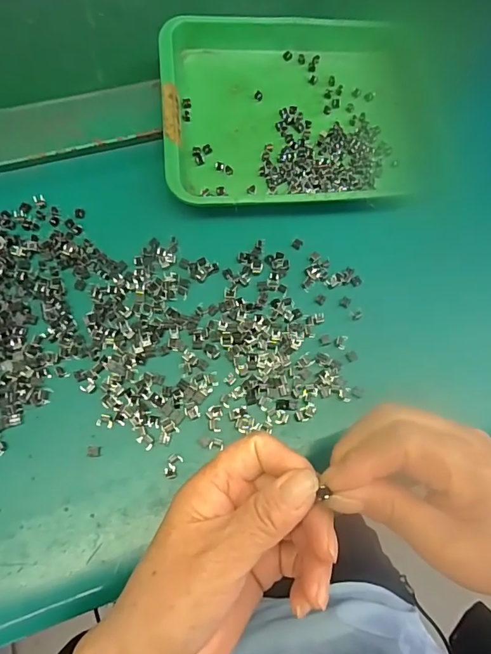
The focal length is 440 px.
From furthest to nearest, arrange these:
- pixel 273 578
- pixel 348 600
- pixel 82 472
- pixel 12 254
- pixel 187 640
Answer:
pixel 348 600 > pixel 12 254 > pixel 82 472 > pixel 273 578 > pixel 187 640

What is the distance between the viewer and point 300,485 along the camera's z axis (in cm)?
20.5

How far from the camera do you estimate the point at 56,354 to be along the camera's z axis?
0.28 metres

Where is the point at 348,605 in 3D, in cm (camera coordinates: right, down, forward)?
(8.7, 23.5, 37.0)

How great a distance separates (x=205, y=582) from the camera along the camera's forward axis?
186mm

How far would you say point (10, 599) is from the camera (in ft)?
0.78

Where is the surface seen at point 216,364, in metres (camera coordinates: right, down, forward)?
(-0.019, 0.024, 0.287)

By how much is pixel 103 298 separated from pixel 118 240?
0.05m

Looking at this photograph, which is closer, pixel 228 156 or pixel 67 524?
pixel 67 524

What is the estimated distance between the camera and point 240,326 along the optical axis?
29.4 centimetres

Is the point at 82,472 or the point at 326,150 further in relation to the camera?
the point at 326,150

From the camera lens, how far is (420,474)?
0.616 feet

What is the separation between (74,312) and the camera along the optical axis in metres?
0.29

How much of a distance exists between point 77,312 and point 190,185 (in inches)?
5.06

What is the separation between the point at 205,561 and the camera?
0.620ft

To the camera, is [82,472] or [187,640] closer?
[187,640]

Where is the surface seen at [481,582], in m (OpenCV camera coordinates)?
(0.107, 0.116, 0.199)

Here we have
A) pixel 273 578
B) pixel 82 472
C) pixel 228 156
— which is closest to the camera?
pixel 273 578

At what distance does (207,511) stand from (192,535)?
1.3 cm

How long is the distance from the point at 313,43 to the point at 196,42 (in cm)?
9.8

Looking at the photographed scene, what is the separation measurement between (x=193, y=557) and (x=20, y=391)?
5.94 inches

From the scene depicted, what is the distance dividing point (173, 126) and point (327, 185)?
12.3 centimetres

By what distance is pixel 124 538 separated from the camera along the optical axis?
0.25 m
